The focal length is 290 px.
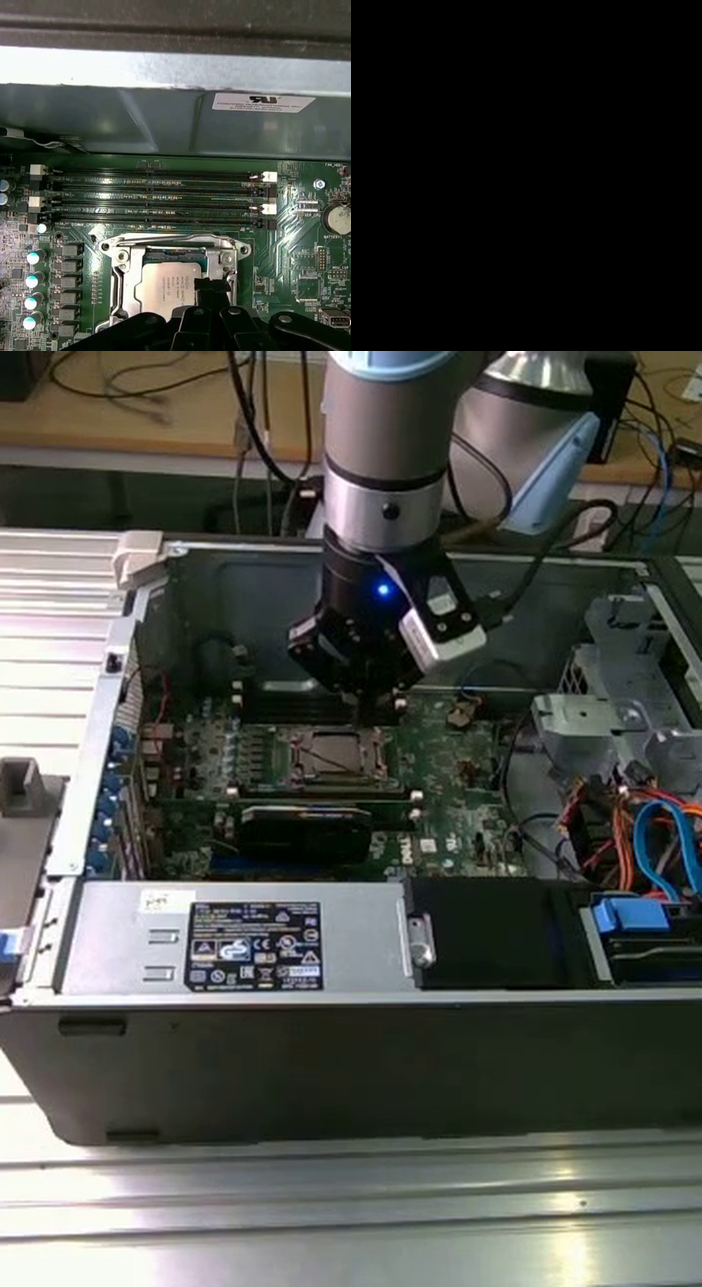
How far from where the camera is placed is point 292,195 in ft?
0.644

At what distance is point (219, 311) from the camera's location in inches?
4.52

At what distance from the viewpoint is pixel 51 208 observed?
197 mm

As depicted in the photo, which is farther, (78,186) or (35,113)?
(78,186)

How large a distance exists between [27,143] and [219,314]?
154 millimetres

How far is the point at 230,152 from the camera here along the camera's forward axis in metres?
0.186

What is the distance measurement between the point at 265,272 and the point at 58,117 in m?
0.159

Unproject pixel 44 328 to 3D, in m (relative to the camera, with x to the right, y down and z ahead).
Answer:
(-0.087, 0.102, 0.196)

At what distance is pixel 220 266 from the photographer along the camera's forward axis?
0.613 ft

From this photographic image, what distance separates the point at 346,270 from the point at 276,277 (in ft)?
0.162

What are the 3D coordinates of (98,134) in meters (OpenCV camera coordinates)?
(-0.044, -0.023, 0.167)

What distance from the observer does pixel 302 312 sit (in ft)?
0.625

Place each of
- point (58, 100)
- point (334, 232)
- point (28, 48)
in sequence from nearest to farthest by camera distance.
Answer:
point (28, 48)
point (58, 100)
point (334, 232)

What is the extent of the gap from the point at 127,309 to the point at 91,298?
0.027m

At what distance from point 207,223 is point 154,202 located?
0.038 meters

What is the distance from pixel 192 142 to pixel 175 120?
43mm

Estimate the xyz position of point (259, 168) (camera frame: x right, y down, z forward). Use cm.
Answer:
(5.8, -0.5, 19.7)

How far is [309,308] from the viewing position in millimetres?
191

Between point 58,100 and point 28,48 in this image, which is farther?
point 58,100

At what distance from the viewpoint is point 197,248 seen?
7.49 inches

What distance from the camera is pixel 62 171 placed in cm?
20.0

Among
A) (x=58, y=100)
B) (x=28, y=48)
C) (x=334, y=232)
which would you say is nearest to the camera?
(x=28, y=48)
